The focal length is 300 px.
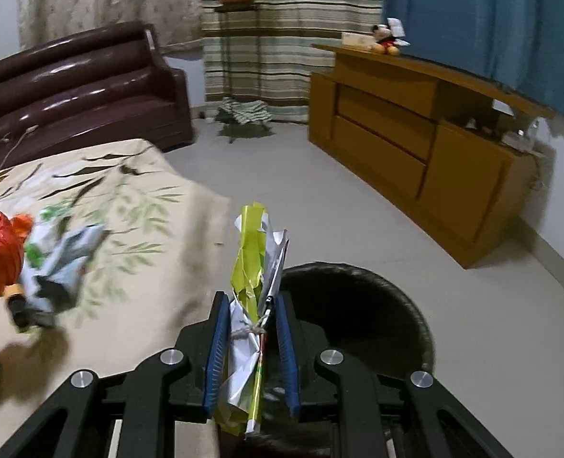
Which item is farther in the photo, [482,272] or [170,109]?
[170,109]

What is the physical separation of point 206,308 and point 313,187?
1325 mm

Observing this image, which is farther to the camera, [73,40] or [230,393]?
[73,40]

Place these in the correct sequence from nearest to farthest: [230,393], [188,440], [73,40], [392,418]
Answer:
[392,418] < [230,393] < [188,440] < [73,40]

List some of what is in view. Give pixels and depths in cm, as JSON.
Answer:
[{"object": "red bag", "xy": [4, 253], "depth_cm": 11.1}, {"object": "bin", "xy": [354, 317], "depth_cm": 39.1}]

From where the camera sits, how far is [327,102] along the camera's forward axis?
5.308ft

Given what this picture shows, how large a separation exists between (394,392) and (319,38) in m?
2.250

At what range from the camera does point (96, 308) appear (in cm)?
18.6

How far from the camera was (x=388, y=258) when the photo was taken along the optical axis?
43.67 inches

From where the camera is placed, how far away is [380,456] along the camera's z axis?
0.045m

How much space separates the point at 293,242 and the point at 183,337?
1.096 meters

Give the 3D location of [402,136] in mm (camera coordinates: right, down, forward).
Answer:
(541, -404, 1191)

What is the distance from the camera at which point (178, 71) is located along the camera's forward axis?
1649 millimetres

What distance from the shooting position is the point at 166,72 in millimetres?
1676

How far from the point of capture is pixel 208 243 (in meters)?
0.299

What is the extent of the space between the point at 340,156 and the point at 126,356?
168.8cm

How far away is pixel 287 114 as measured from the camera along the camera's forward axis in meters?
2.208

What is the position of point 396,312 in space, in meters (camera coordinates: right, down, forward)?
(0.143, 0.102, 0.336)
